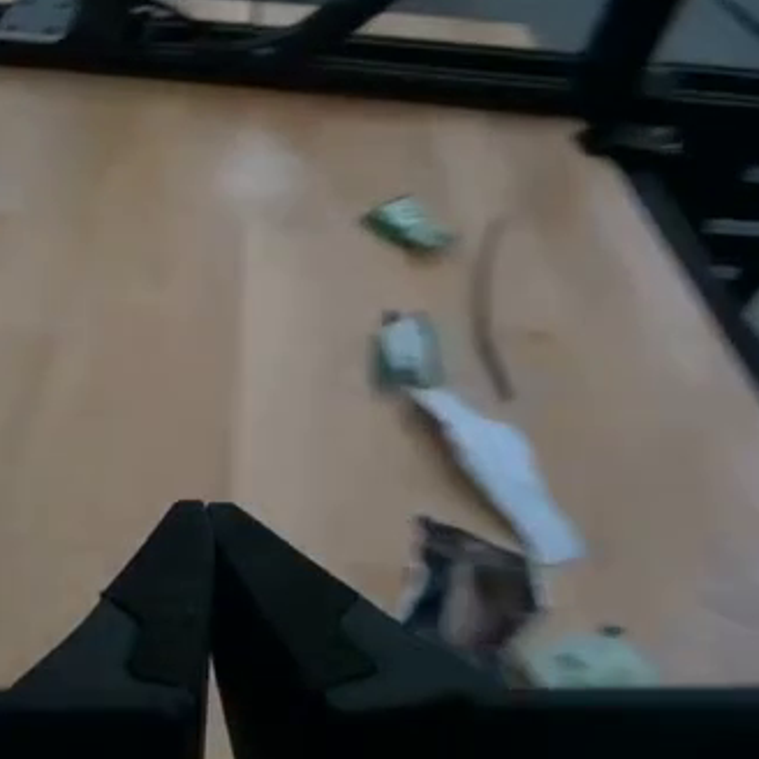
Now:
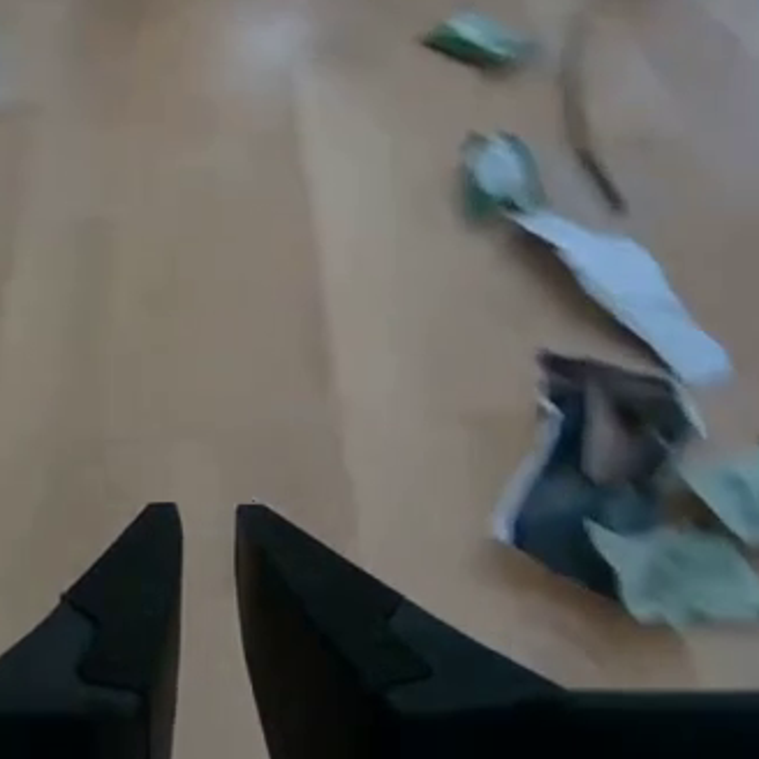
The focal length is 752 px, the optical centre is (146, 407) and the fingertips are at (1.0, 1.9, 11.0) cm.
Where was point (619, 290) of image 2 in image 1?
[493, 469]
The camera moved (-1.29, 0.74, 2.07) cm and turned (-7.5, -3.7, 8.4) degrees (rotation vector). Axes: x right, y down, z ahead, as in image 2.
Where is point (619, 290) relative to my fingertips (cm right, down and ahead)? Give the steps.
Same point in image 1: (493, 469)
Lens distortion: small
Without the rotation = (493, 469) rotated by (7.5, 3.7, -8.4) degrees = (553, 314)
Disparity in x = 553 - 619 = -66 px
Pixels from centre = 553 - 146 = 407 px
Depth = (focal length * move right - pixels from centre * move ahead) / disparity = (752 * (-1.29) - 407 * 2.07) / (-66) = (-970.08 - 842.49) / (-66) = -1812.57 / (-66) = 27.5 cm
Right of the camera ~ 17.5 cm
Down from the camera ~ -4.3 cm
From the fingertips = (right, down, depth) - fingertips = (17.5, -4.3, 27.5) - (1.0, 1.9, 11.0) = (16.5, -6.2, 16.5) cm
Between the fingers? no
